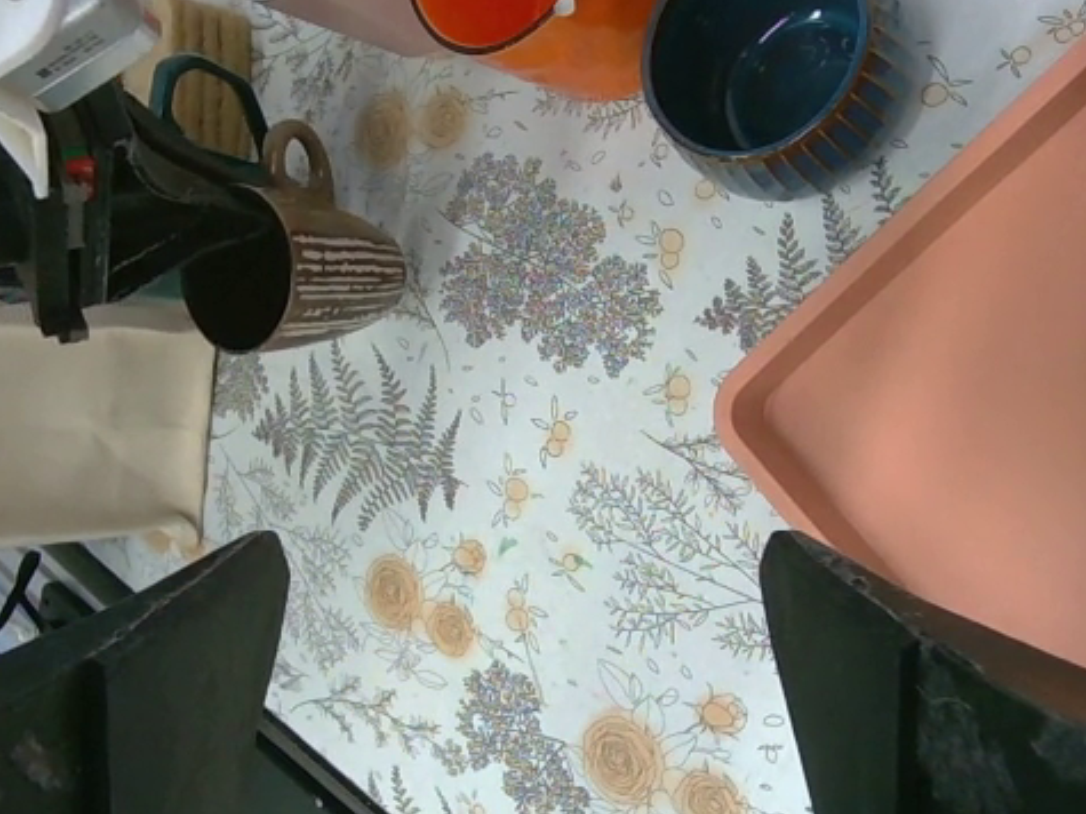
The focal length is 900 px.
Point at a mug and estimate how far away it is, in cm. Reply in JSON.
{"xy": [780, 69], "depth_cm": 33.3}
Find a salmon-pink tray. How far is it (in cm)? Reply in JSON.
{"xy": [959, 408], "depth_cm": 29.3}
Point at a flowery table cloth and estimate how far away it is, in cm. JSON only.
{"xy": [501, 492], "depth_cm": 42.2}
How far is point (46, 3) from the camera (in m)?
0.21
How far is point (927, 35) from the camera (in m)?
0.31
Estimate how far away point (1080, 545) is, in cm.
27.5
